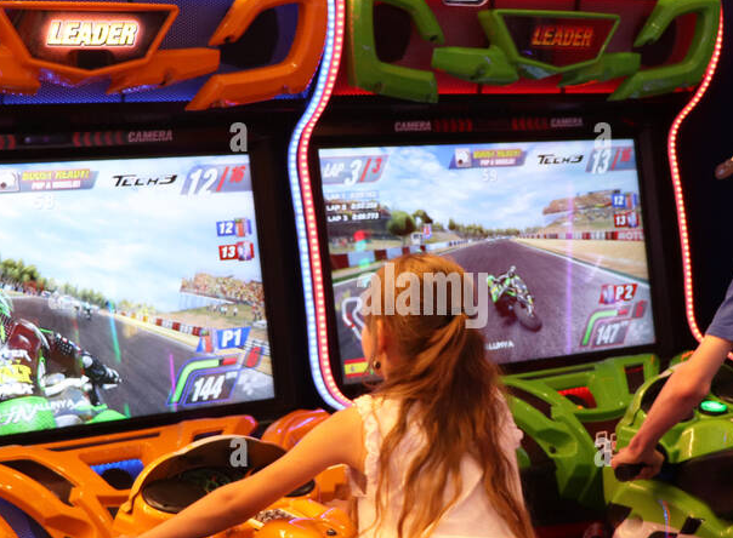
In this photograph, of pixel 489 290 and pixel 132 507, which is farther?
pixel 489 290

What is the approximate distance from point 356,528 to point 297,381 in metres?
0.90

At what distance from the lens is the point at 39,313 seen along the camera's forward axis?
3.06 m

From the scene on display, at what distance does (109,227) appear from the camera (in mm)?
3172

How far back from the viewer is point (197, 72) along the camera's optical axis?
3.11 meters

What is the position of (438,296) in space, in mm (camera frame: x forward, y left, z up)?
(2129, -117, -44)

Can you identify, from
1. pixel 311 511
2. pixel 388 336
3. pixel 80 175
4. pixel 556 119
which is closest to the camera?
pixel 388 336

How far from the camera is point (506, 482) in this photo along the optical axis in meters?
2.10

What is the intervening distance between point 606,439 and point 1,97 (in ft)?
5.57

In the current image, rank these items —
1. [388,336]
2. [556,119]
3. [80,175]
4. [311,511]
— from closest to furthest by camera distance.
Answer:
[388,336], [311,511], [80,175], [556,119]

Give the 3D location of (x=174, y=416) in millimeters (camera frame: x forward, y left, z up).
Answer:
(3180, 460, -354)

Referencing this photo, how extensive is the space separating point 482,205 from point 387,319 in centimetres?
160

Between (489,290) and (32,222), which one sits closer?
(32,222)

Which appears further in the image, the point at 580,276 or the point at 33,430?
the point at 580,276

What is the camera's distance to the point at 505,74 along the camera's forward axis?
3517mm

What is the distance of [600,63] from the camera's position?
144 inches

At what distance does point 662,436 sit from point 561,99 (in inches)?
50.0

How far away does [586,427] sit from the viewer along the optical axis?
346cm

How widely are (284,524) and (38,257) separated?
0.95 meters

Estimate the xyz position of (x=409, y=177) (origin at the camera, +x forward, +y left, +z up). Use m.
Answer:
(3.58, -0.12, 0.24)

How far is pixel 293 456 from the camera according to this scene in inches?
83.6

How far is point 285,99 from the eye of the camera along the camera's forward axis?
11.0 ft

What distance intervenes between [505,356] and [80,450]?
4.06 ft
